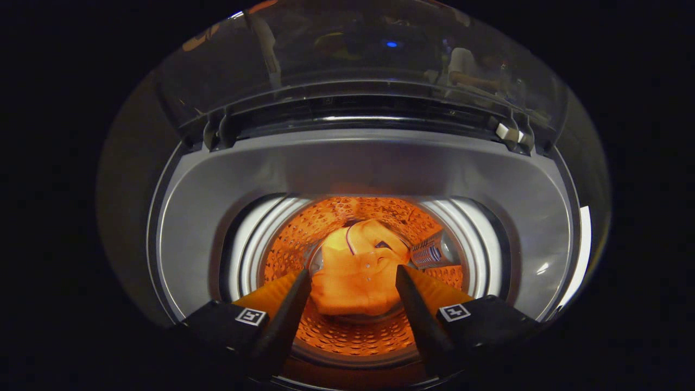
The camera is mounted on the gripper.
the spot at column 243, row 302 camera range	7.8 cm
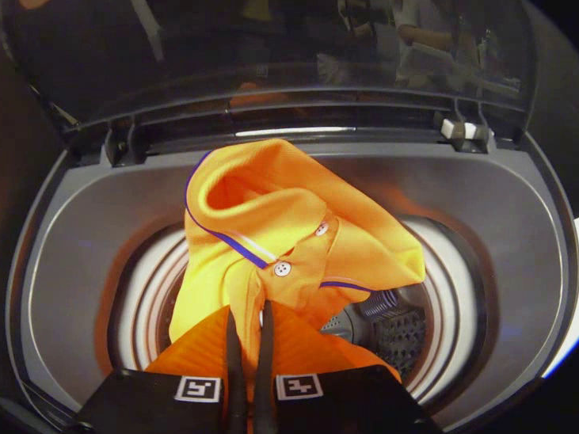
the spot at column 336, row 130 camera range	16.7 cm
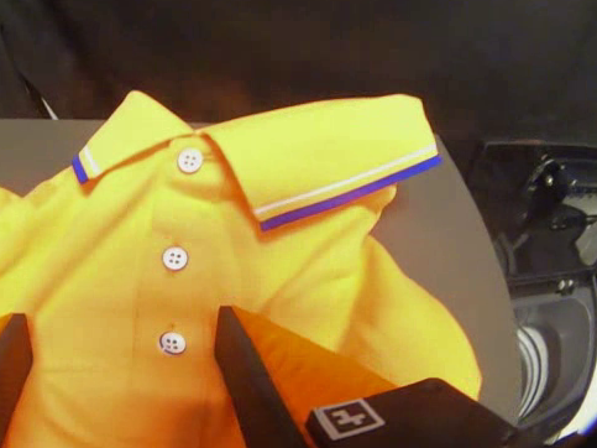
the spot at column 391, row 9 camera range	65.9 cm
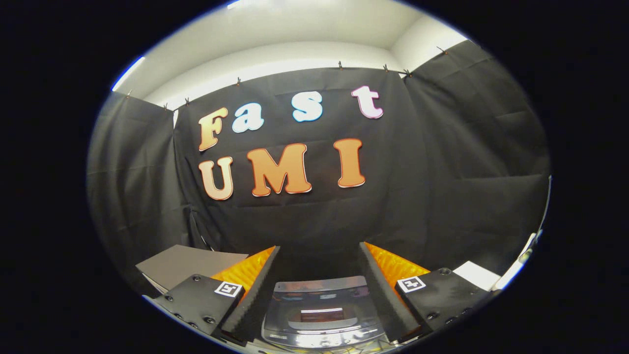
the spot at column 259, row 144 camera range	89.3 cm
